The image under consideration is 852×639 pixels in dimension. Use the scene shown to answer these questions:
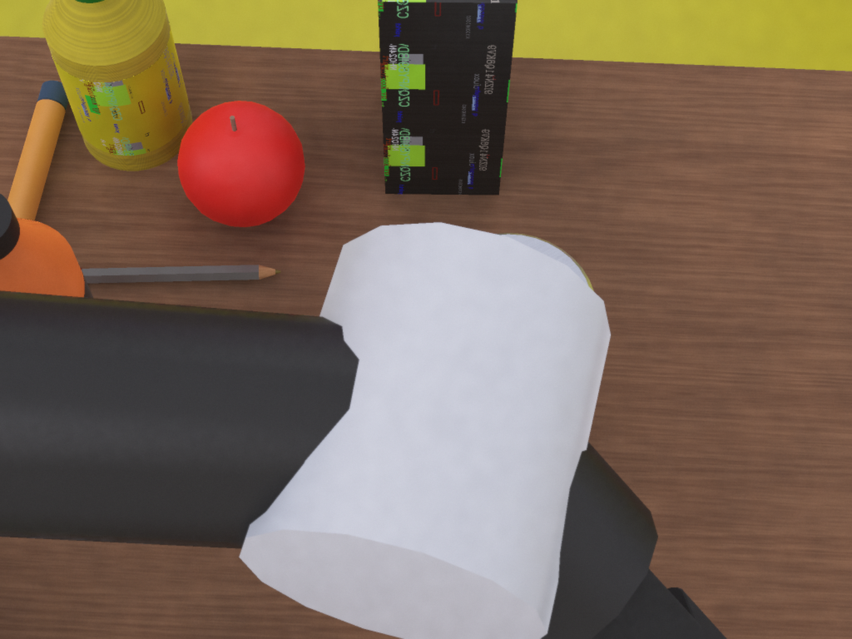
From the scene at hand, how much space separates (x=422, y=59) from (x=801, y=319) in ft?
0.811

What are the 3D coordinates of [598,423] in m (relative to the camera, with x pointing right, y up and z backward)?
(0.088, -0.053, -0.678)

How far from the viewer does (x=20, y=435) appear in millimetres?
369

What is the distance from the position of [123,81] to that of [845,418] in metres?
0.410

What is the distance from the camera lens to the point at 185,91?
2.435 ft

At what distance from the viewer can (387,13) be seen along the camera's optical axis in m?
0.612

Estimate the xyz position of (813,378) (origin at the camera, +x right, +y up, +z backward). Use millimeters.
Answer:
(202, -31, -691)

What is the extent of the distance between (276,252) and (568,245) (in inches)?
6.31

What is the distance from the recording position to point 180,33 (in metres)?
1.603

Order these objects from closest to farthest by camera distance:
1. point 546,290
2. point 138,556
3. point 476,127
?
point 546,290, point 138,556, point 476,127

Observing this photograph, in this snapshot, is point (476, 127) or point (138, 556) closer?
point (138, 556)

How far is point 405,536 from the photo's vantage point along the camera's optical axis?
362 millimetres

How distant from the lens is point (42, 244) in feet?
1.891

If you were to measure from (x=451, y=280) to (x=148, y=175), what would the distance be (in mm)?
392

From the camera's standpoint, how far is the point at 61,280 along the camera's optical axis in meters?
0.581

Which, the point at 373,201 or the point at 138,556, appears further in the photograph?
the point at 373,201

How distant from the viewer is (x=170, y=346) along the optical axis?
38.5 cm
